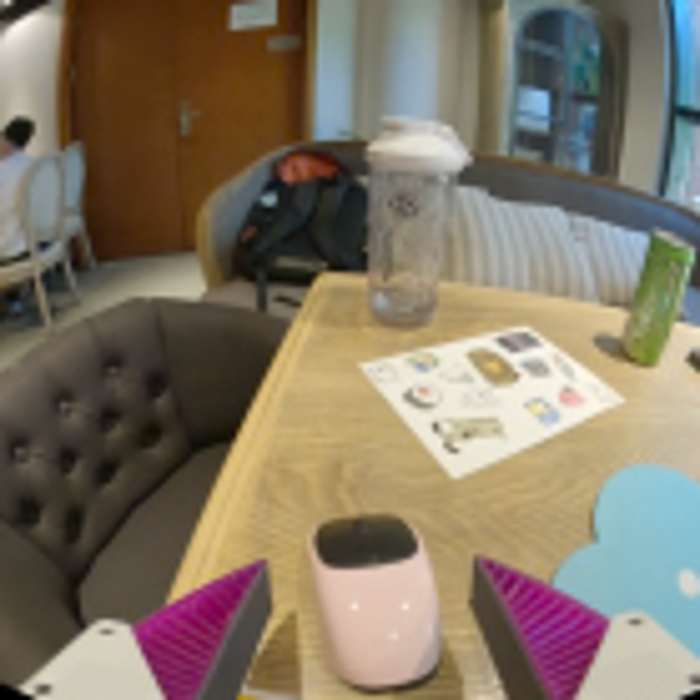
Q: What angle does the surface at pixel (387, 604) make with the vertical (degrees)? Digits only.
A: 80
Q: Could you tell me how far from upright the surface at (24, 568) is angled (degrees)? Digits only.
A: 21
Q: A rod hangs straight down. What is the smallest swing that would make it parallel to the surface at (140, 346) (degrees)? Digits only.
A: 25
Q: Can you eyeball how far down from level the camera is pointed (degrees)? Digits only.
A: 31
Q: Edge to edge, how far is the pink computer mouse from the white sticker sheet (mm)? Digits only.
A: 78
